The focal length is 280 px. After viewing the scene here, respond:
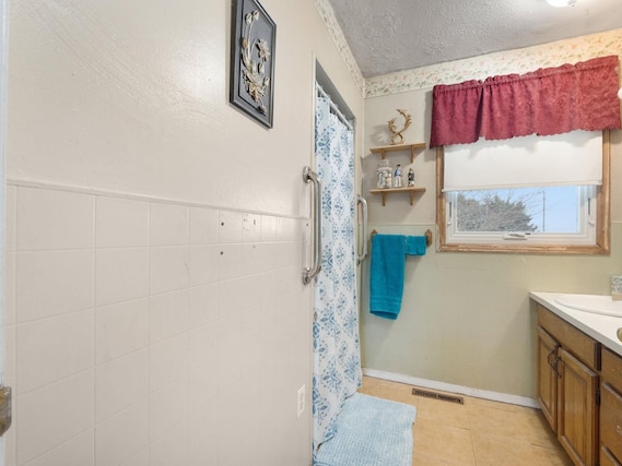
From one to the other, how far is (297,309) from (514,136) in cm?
188

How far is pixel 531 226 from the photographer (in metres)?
1.90

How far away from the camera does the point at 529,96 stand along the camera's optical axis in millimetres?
1837

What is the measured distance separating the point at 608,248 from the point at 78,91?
2.59 meters

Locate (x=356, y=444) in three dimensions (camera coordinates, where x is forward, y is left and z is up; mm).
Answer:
(1541, -260, -1173)

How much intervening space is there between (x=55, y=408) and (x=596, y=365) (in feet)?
5.71

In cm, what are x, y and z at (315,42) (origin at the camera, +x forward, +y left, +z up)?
(147, -3, 100)

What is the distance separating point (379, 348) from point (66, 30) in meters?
2.41

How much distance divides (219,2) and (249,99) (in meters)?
0.26

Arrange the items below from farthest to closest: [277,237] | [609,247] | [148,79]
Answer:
[609,247] > [277,237] > [148,79]

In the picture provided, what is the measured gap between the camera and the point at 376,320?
7.55ft

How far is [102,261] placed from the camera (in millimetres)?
558

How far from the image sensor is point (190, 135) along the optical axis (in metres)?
0.75

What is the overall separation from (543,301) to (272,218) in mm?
1706

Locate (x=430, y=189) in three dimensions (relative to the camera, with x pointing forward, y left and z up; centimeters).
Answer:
(213, -93, 34)

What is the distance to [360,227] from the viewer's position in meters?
2.29

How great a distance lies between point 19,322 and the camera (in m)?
0.45

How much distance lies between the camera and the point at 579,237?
1771mm

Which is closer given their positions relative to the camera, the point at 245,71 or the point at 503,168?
the point at 245,71

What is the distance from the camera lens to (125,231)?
599 millimetres

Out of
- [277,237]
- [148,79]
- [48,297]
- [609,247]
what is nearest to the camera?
[48,297]

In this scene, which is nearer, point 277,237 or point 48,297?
point 48,297

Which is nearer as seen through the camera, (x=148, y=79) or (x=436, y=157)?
(x=148, y=79)
